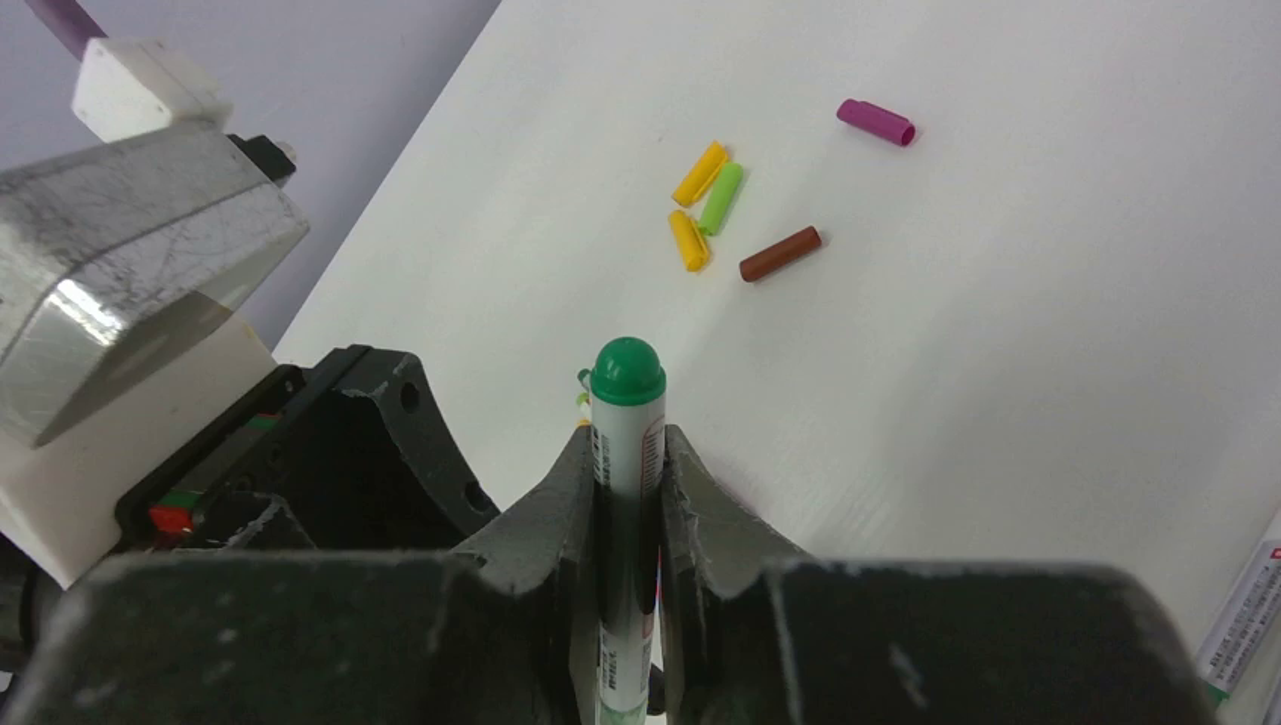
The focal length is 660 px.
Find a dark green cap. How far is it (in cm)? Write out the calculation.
Position in the image: (629, 378)
Edge pixels: (591, 371), (663, 371)
Apparent size = 663 - 591 = 72 px
True size ≈ 1.2 cm
Depth = focal length * true size / apparent size = 660 * 1.2 / 72 = 11.0 cm
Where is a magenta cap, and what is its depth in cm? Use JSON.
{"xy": [860, 114], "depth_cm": 32.3}
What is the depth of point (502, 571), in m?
0.07
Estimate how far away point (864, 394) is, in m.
0.28
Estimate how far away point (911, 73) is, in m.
0.33
